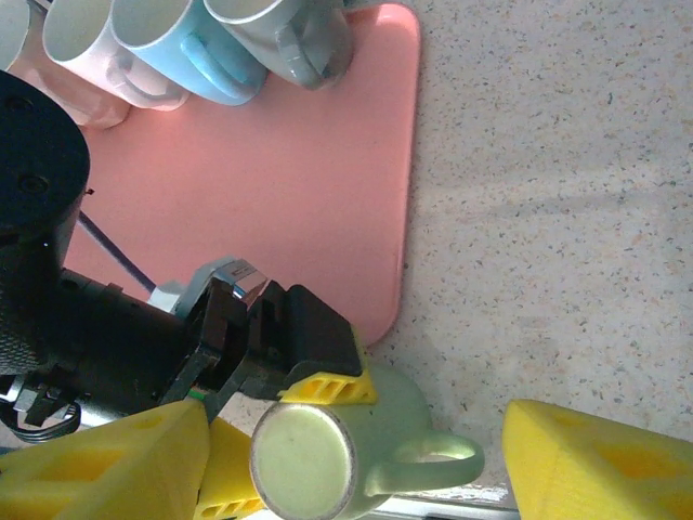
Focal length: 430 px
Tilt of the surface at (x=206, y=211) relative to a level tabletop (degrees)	0
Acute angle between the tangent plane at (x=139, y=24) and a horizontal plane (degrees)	39
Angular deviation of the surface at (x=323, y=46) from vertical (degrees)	3
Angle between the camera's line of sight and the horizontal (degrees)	65
